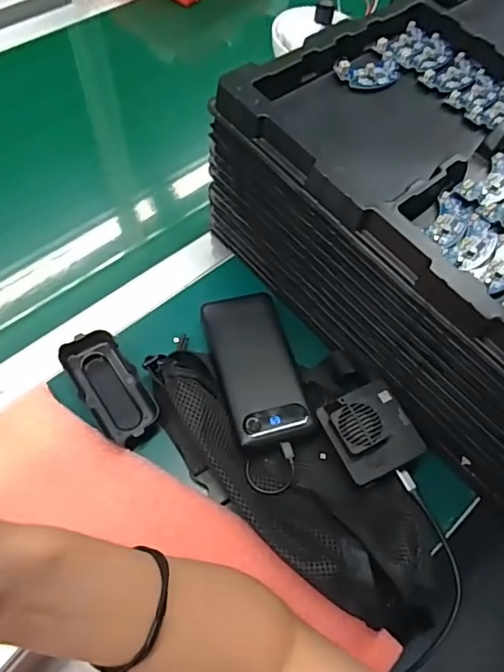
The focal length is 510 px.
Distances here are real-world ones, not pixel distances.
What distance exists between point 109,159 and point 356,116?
2.212 ft

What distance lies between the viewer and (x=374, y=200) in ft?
1.26

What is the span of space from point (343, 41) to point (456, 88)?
0.371 ft

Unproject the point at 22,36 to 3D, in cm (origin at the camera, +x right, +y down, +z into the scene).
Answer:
(-33.0, -42.9, 78.2)

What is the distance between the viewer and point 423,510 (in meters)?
0.42

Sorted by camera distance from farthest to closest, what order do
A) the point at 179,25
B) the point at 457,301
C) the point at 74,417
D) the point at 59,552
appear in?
the point at 179,25 → the point at 74,417 → the point at 457,301 → the point at 59,552

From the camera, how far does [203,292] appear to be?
0.54 metres

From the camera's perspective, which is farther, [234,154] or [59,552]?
[234,154]

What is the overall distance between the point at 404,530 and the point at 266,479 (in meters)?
0.12

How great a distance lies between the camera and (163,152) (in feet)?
3.44

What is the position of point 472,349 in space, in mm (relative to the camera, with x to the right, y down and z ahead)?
(159, 11, 358)

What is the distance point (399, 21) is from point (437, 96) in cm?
9.3

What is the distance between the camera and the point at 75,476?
42.1 centimetres

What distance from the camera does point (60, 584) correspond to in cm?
21.8

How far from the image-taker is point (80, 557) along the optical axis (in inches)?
8.86

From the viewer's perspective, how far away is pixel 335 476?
444 millimetres

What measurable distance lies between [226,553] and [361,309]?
23.6cm

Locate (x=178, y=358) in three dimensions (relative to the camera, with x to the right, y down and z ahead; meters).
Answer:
(-0.067, 0.023, 0.467)

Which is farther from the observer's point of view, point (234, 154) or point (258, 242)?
point (258, 242)

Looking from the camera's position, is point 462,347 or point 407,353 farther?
point 407,353

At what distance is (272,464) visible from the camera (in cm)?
44.3

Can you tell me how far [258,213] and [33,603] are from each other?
0.38 metres

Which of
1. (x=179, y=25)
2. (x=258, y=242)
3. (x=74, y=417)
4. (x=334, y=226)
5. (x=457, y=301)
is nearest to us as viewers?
(x=457, y=301)
